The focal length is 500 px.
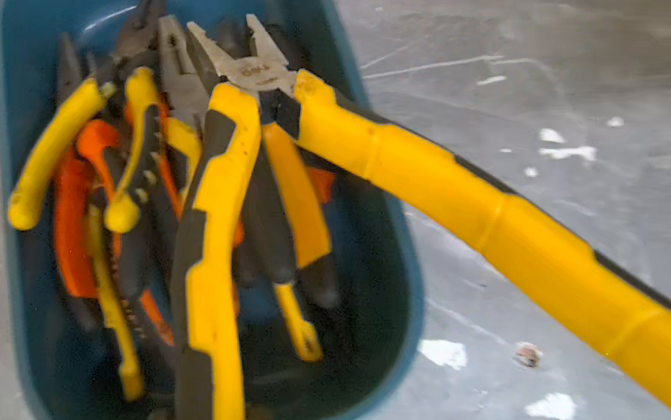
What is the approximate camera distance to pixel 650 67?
11.88 inches

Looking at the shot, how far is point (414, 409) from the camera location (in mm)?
260

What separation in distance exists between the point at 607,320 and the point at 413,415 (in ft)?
0.507

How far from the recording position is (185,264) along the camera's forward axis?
3.72 inches

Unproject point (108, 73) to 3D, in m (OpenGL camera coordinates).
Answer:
(-0.112, 0.064, -0.226)

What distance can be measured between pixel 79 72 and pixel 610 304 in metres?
0.243

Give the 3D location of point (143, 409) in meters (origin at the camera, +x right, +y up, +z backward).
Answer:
(-0.091, -0.088, -0.231)

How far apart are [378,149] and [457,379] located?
16.2 centimetres

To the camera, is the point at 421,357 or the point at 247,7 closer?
the point at 421,357

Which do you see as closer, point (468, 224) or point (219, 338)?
point (219, 338)

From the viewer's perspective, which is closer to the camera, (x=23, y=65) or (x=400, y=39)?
(x=23, y=65)

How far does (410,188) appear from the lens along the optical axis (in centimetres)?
13.6

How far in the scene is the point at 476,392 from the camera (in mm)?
264

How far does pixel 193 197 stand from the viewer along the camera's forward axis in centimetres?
10.2

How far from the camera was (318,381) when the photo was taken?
243mm

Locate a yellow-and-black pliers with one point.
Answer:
[253,78]

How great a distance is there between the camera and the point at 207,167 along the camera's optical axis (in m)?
0.106

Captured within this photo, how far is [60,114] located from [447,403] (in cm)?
22.0
